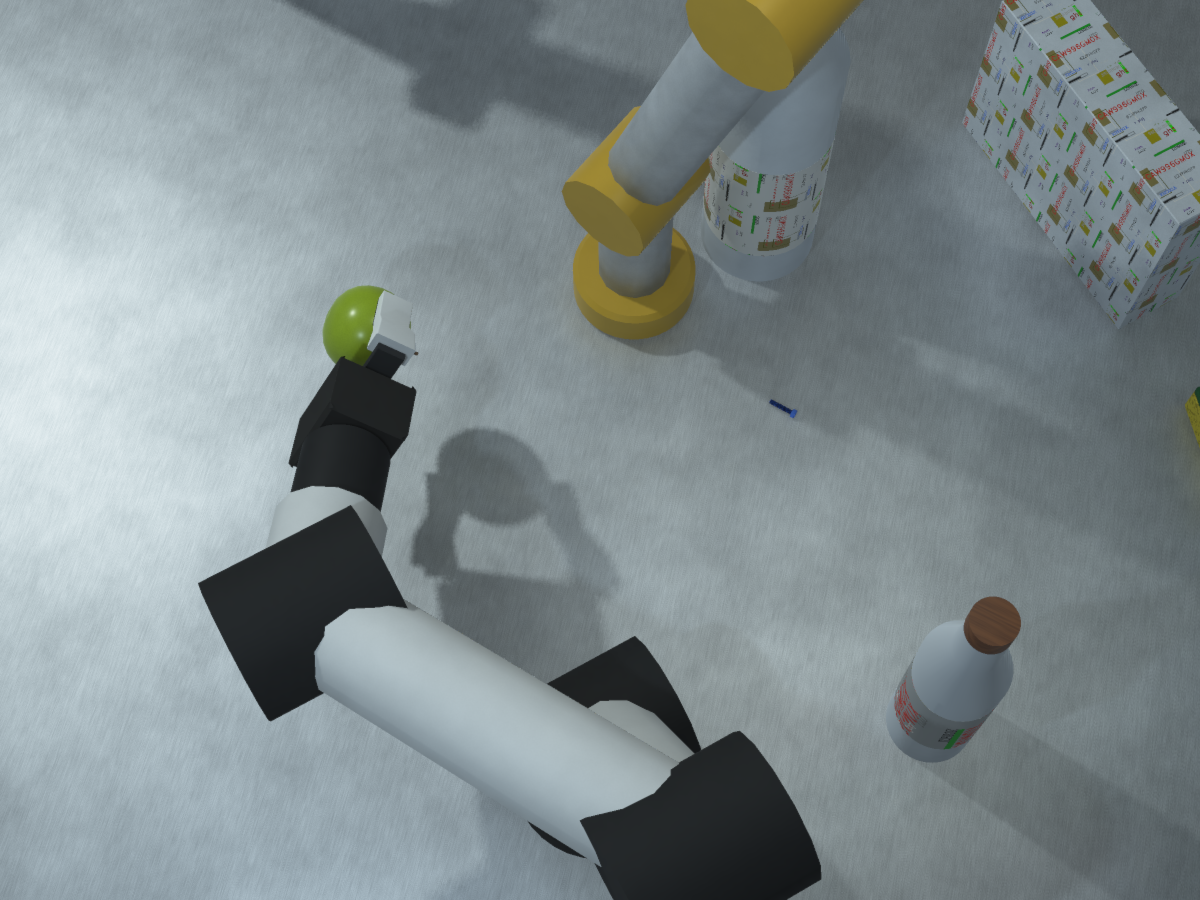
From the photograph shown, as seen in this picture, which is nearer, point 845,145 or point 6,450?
point 6,450

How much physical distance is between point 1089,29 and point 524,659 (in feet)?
1.979

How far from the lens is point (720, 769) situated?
94.2 cm

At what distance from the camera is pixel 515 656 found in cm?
126.1

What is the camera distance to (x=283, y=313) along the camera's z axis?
53.84 inches

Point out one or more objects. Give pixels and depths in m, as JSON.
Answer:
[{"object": "bottle", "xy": [954, 682], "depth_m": 1.086}]

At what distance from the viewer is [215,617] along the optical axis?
1.004 metres

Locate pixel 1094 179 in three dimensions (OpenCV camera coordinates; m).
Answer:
(0.356, -0.195, 1.285)

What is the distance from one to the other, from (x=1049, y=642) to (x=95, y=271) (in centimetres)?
77.0

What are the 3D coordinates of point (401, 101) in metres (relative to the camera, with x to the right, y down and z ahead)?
(-0.160, -0.282, 1.441)

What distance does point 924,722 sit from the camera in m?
1.153

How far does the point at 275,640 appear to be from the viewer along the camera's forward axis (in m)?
1.003

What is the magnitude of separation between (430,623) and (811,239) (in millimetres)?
505

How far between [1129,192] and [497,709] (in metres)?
0.602

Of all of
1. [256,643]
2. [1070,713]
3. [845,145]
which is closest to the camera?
[256,643]

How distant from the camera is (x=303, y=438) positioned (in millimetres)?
1148

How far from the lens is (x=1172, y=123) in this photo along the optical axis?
124.3cm

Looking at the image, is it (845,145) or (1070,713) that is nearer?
(1070,713)
